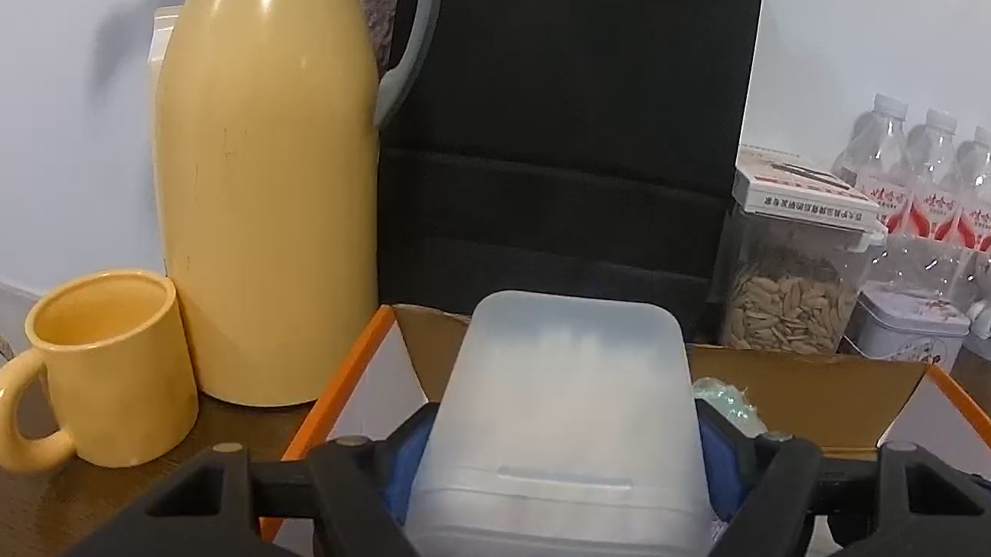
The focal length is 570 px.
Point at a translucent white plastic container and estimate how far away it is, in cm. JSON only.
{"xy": [563, 453], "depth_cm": 11.0}
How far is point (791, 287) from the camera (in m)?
0.402
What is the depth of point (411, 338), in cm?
29.9
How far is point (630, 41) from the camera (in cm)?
36.7
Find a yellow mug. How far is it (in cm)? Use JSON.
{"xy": [112, 359], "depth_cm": 21.0}
